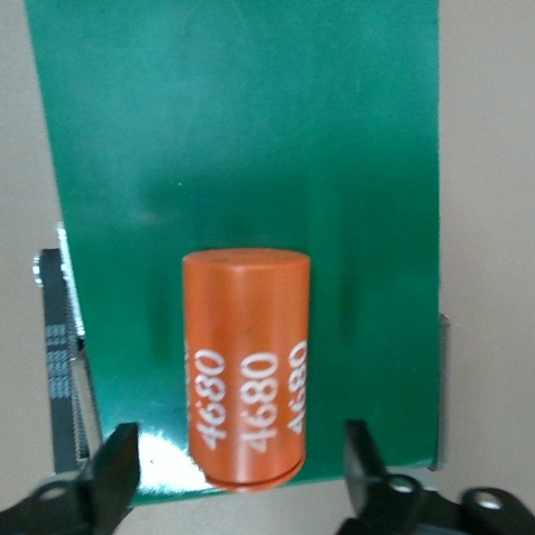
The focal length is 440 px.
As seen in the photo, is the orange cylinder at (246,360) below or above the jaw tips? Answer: Above
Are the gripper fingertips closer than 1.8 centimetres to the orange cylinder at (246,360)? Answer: No
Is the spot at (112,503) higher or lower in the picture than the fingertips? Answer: Lower
